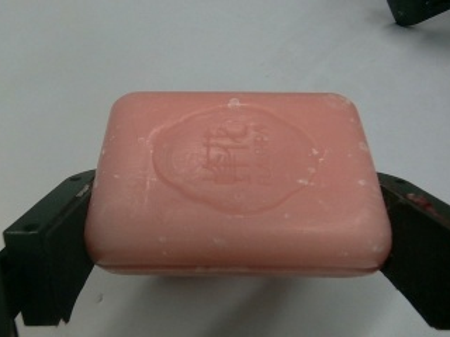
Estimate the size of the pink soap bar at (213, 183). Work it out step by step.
Real size ≈ 7.0 cm
Edge pixels: (96, 182), (377, 185)
Size in pixels = √((377 − 96)² + (185 − 182)²) = 281 px
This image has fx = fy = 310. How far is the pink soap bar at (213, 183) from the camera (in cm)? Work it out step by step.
Distance from the camera = focal length × real size / size in pixels = 310 × 7.0 / 281 = 7.7 cm
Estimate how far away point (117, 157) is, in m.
0.079
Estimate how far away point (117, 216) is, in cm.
7.1
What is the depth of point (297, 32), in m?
0.196
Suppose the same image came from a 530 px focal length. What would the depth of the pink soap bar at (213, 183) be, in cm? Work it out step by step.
Distance from the camera = focal length × real size / size in pixels = 530 × 7.0 / 281 = 13.2 cm
